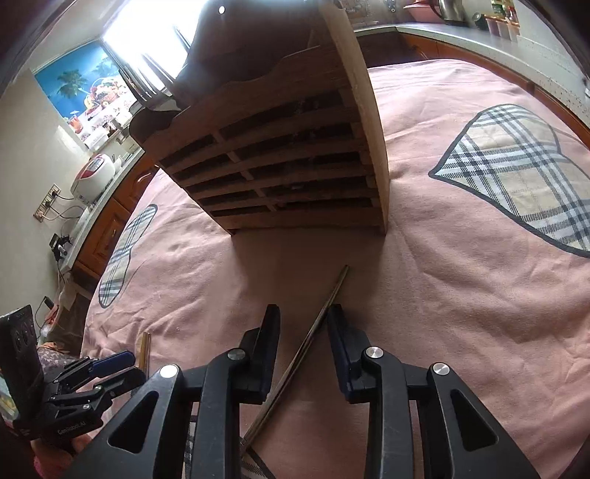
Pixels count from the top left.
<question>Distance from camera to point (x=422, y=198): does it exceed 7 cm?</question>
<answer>yes</answer>
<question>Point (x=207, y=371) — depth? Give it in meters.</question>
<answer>0.07 m</answer>
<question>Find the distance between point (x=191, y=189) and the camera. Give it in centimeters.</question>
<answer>16 cm</answer>
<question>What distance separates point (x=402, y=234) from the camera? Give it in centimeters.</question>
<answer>13 cm</answer>
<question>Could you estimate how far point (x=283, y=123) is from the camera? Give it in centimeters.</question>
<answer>9 cm</answer>
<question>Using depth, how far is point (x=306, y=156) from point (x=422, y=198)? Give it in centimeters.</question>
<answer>9 cm</answer>
